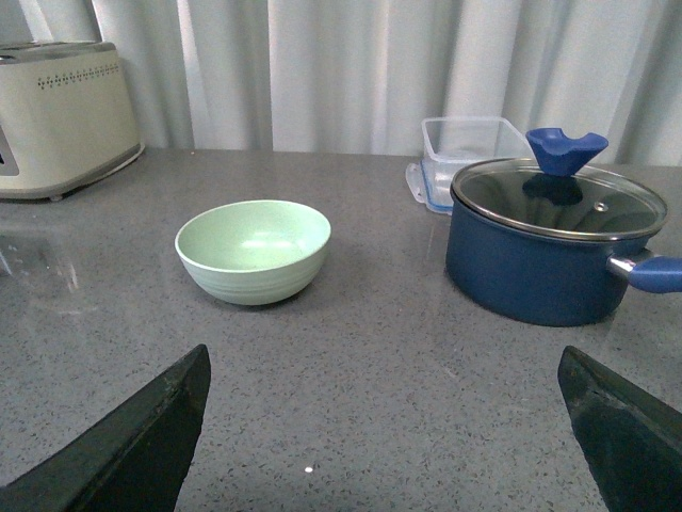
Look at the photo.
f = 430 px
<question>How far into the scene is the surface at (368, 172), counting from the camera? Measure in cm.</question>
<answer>I'd estimate 68.3 cm.</answer>
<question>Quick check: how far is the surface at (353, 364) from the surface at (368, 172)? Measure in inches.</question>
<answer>Just about 16.9 in.</answer>
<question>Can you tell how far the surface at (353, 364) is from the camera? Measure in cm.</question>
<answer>31.5 cm.</answer>
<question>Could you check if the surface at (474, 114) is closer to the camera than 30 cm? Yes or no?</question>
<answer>No.</answer>
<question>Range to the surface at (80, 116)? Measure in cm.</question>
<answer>I'd say 59.2 cm.</answer>
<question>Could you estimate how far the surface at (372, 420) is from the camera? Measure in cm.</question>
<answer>Approximately 27.1 cm.</answer>
